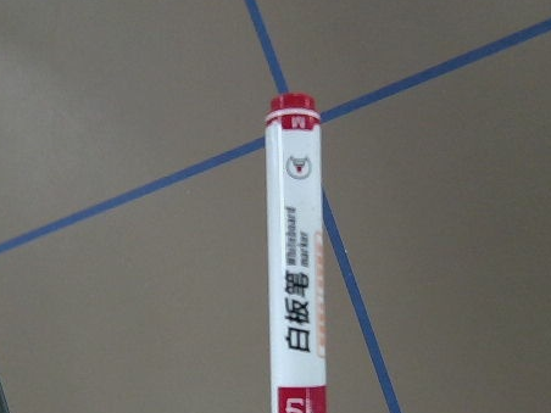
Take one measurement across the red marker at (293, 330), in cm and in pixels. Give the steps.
Actual size ≈ 1.5 cm
Endpoints: (269, 331), (324, 330)
Size in the image = √((324 - 269)² + (331 - 330)²) = 55 px
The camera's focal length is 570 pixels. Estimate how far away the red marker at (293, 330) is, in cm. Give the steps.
Distance from the camera = focal length · actual size / size in the image = 570 · 1.5 / 55 = 15.5 cm
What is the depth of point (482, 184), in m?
0.51
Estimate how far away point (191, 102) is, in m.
0.57
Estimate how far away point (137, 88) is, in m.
0.58
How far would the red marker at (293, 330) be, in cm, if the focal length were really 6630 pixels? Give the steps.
Distance from the camera = focal length · actual size / size in the image = 6630 · 1.5 / 55 = 180.8 cm
